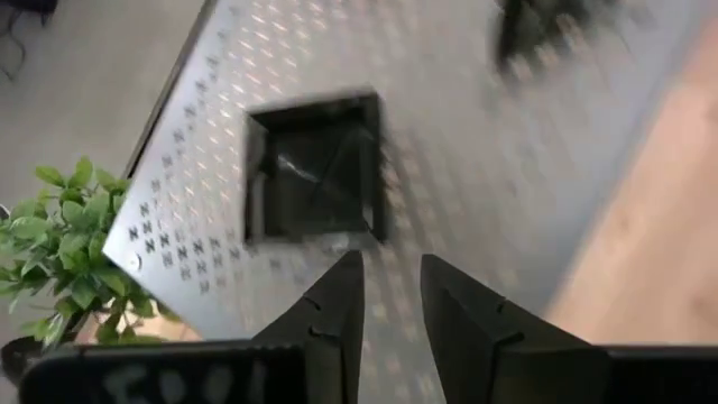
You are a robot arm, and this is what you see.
* **shallower of the small green potted plant and pixel (292, 173):** Pixel (292, 173)
* **pixel (600, 51) distance from viewpoint:** 143mm
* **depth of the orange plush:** Not in the image
* **estimated depth of pixel (282, 257):** 182mm
